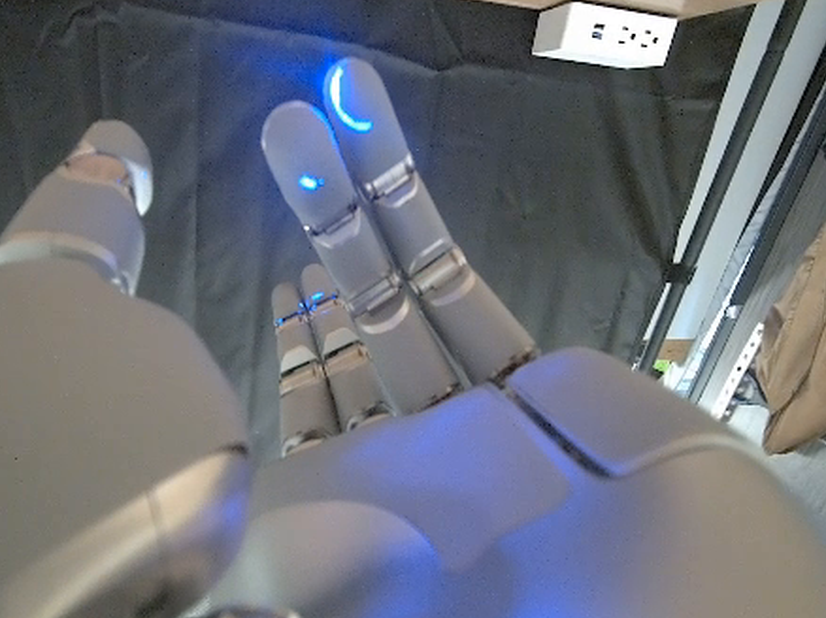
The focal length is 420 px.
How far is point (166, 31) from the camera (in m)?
0.471
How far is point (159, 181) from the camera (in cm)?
52.1
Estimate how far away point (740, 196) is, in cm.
149.8
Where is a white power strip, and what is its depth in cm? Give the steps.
Position in the image: (589, 34)
Opposite edges: (538, 25), (668, 45)
Apparent size = √((668 − 538)² + (45 − 25)²) = 132 px
True size ≈ 15.3 cm
Depth = focal length × true size ÷ apparent size = 420 × 15.3 ÷ 132 = 48.7 cm
